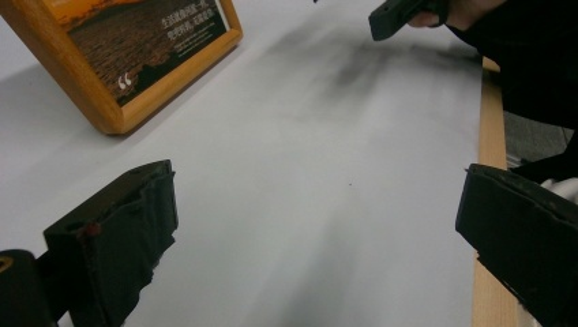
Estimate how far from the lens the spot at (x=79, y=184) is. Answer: Roughly 6.8 inches.
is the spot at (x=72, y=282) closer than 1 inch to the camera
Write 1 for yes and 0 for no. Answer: 0
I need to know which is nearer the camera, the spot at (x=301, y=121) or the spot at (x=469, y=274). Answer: Pretty sure it's the spot at (x=469, y=274).
